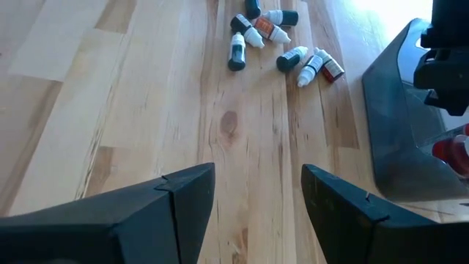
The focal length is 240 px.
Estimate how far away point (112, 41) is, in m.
0.242
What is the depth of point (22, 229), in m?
0.035
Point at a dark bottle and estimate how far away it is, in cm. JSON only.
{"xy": [237, 61], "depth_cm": 25.3}
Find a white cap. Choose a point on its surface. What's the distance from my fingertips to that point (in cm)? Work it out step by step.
Where the fingertips would meet: at (261, 172), depth: about 10.9 cm
White cap: at (253, 37), depth: about 27.6 cm
Forward = object depth - fingertip depth = 27.6 - 10.9 = 16.7 cm
Right of the fingertips: about 0.6 cm
Down from the fingertips: about -12.9 cm
Total distance = sqrt(forward^2 + right^2 + down^2) = sqrt(16.7^2 + 0.6^2 + (-12.9)^2) = 21.1 cm
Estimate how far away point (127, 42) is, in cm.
24.6
